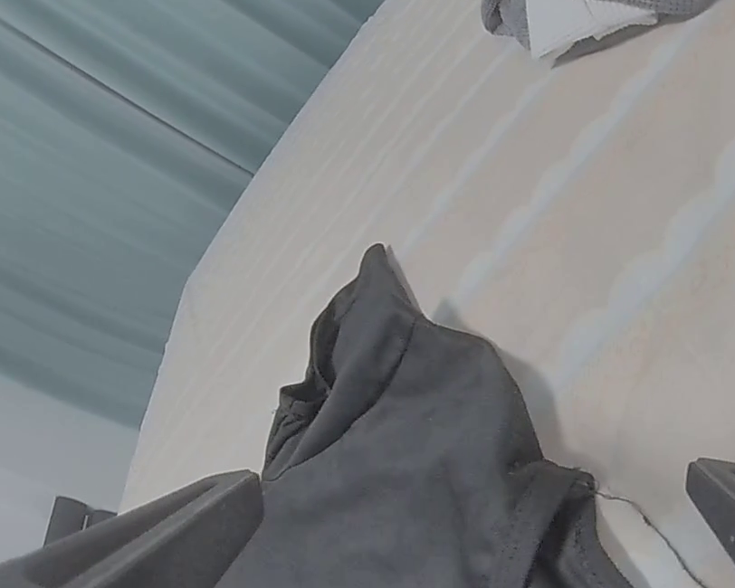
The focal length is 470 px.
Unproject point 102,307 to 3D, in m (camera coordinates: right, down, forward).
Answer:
(-1.079, 0.070, 1.836)

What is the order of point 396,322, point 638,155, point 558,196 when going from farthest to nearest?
point 396,322
point 558,196
point 638,155

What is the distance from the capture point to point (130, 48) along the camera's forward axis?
1233mm

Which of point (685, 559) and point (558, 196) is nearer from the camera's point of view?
point (685, 559)

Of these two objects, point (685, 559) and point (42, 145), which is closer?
point (685, 559)

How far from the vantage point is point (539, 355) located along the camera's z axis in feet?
0.55

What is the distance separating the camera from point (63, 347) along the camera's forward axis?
1971 mm

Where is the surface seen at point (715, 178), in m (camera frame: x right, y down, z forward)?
(0.117, -0.037, 0.127)

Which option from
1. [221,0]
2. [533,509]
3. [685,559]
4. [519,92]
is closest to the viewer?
[685,559]

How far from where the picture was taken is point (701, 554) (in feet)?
0.30

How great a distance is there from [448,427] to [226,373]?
41.7 centimetres

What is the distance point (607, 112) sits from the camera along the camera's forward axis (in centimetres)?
18.5

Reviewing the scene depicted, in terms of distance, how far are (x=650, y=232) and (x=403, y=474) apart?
0.455ft

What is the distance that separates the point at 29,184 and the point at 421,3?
60.69 inches

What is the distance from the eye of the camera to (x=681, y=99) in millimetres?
150

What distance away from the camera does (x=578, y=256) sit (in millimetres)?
170

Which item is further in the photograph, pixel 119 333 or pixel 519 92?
pixel 119 333

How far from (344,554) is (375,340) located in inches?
4.09

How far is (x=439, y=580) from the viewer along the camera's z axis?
15.7 centimetres

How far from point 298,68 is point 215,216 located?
0.59m

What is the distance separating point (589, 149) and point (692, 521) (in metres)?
0.16

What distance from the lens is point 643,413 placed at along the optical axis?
0.12 m

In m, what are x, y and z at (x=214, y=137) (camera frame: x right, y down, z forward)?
(-0.498, -0.481, 1.429)
